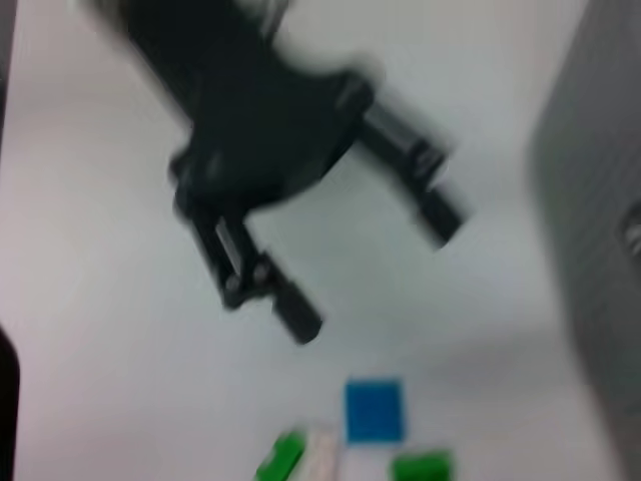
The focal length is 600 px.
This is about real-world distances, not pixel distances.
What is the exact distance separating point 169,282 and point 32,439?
0.12m

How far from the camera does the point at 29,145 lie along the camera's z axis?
1.480 feet

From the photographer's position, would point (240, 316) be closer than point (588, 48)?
No

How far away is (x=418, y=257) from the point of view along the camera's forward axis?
1.329 ft

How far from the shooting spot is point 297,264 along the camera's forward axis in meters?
0.40

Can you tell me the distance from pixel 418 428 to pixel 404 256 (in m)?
0.11

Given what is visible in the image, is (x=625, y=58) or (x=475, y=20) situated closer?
(x=625, y=58)

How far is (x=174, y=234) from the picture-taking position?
41.3 centimetres

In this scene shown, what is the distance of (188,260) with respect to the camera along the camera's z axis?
40.4cm

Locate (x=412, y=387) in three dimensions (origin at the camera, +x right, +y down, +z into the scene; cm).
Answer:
(5.1, 8.6, 36.2)

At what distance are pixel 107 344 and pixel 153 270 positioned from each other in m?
0.06

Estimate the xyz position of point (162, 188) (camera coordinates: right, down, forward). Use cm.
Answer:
(-11.6, -3.9, 43.2)

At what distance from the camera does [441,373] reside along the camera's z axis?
1.204 feet

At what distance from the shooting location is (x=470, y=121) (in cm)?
46.0

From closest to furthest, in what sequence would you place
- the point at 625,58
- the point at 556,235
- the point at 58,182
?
the point at 625,58
the point at 556,235
the point at 58,182

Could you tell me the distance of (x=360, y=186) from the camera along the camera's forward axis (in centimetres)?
43.2

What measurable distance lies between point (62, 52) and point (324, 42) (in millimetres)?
212

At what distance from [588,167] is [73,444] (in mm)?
315

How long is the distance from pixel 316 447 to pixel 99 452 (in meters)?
0.12

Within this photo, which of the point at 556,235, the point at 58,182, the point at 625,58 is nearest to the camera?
the point at 625,58

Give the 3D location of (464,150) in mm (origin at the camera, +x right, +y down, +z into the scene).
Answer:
(101, -68, 447)

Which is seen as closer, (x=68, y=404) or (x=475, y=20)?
(x=68, y=404)

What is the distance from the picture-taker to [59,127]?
1.507 ft
